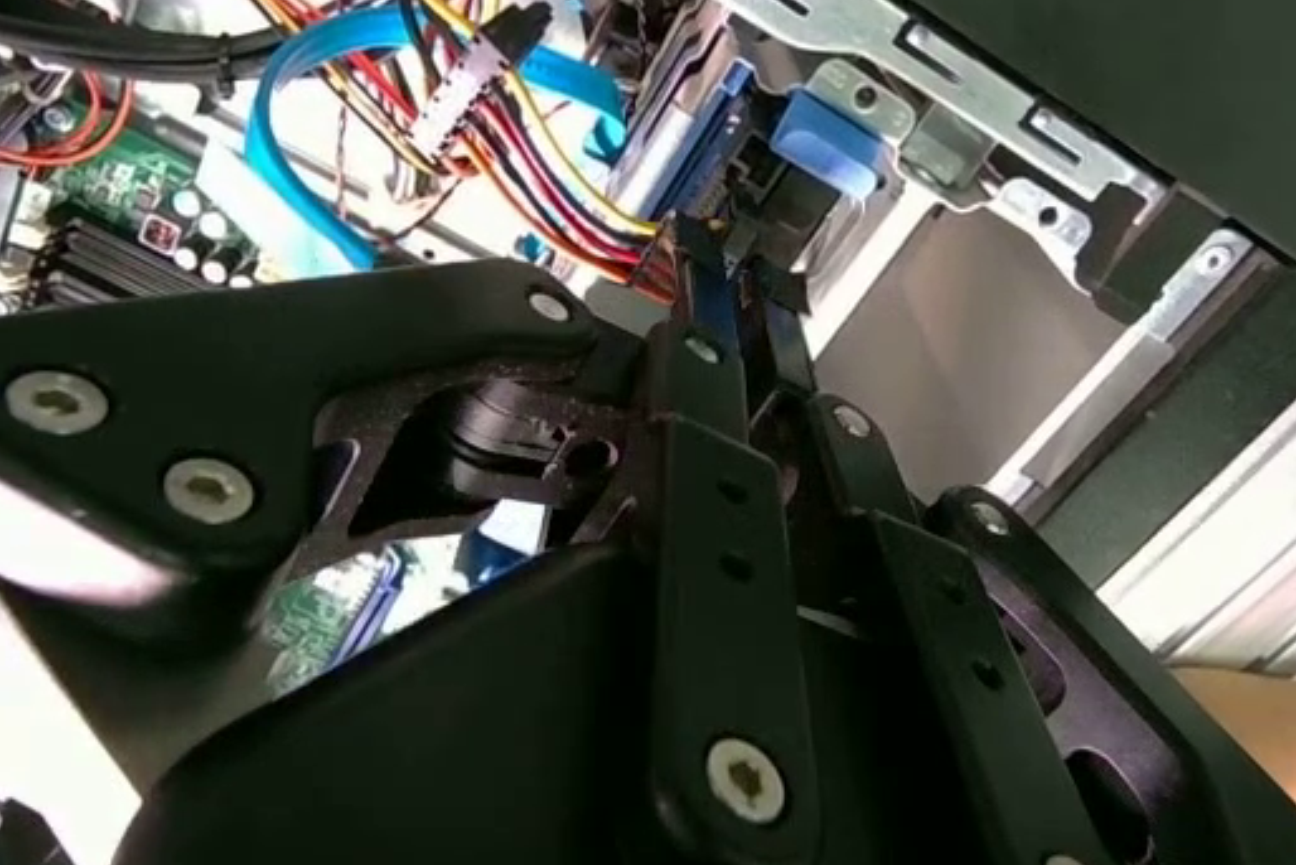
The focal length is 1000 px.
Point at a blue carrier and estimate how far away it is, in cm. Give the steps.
Location: (825, 160)
Edges: (781, 115), (879, 176)
Span in pixels = √((879 − 781)² + (176 − 115)²) = 115 px
Actual span ≈ 1.8 cm
Distance = focal length × actual span ÷ span in pixels = 1000 × 1.8 ÷ 115 = 15.7 cm
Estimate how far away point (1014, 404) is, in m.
0.204
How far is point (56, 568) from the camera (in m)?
0.064
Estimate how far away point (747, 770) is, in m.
0.065
